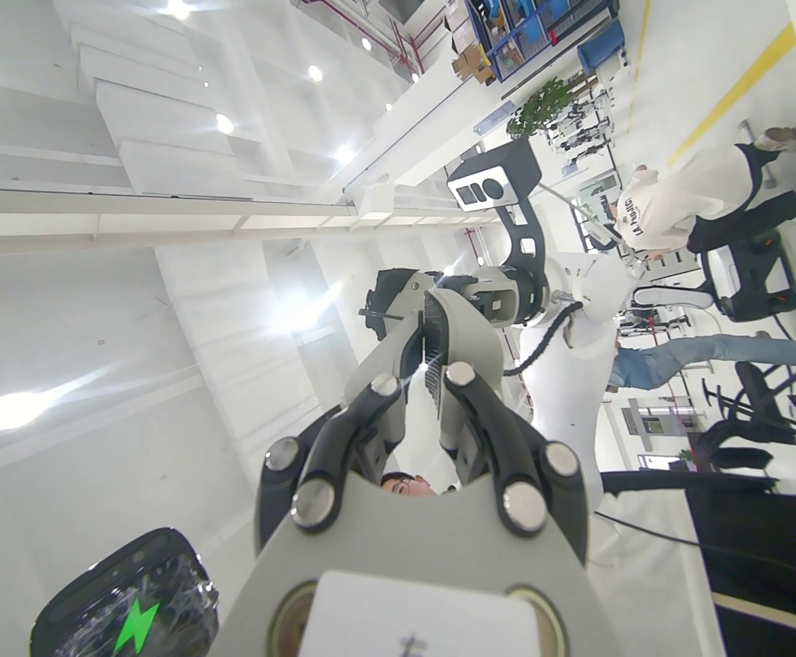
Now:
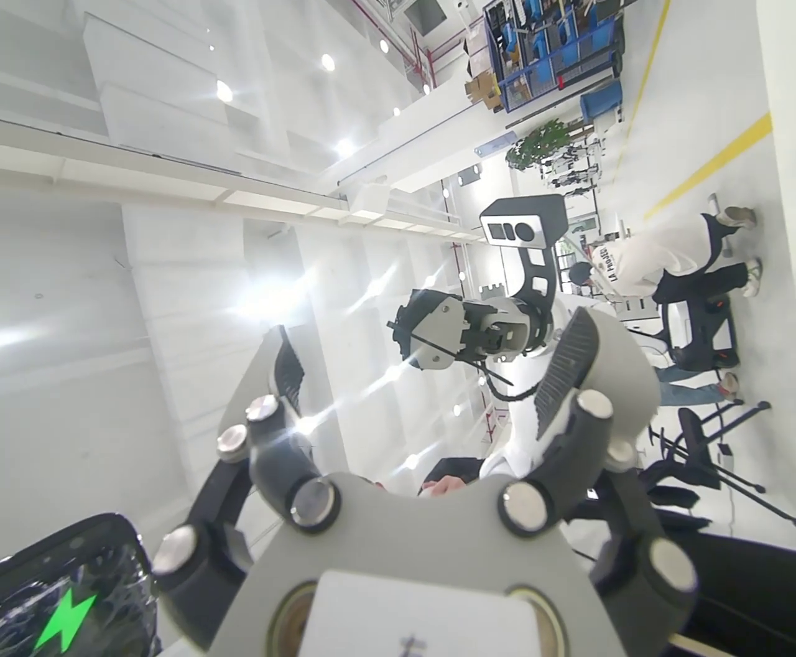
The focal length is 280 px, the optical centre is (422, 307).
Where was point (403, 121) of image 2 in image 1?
[396, 114]
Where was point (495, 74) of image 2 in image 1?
[481, 45]
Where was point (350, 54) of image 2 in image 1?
[336, 60]
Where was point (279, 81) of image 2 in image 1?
[272, 103]
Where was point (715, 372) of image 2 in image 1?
[773, 318]
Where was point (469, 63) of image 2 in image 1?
[453, 40]
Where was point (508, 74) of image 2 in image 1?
[495, 42]
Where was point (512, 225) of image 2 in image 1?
[479, 184]
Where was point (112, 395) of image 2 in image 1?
[176, 421]
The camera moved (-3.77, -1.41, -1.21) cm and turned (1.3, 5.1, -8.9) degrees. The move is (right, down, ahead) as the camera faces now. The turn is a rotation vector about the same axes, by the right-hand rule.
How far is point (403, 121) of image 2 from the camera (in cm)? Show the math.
Match in image 1: (396, 114)
Lens distortion: small
With the camera's turn undone = (396, 114) rotated by (-1.3, -5.1, 8.9) degrees = (401, 118)
Parallax in y = 118 − 121 = -3 px, too small to triangulate
Depth ≈ 496.6 cm
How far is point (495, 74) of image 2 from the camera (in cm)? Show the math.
Match in image 1: (481, 45)
Lens distortion: small
With the camera's turn undone = (481, 45) rotated by (-1.3, -5.1, 8.9) degrees = (492, 72)
Parallax in x = 492 − 495 = -3 px, too small to triangulate
Depth ≈ 395.3 cm
